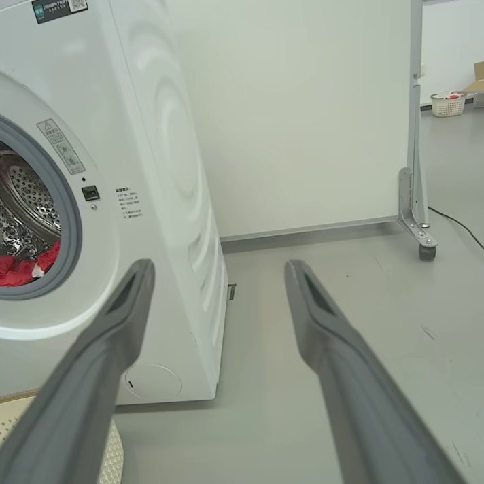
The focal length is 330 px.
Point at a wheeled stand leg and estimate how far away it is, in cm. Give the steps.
Pixel: (407, 221)
Edges: (399, 178), (427, 260)
Span in the image = sqrt((427 - 399)**2 + (260 - 178)**2) = 87 px
True span ~ 24.7 cm
Distance from the camera = focal length * true span / span in the image = 330 * 24.7 / 87 = 93.7 cm
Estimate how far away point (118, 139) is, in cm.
42.3
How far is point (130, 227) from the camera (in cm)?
47.5
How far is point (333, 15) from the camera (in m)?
0.770
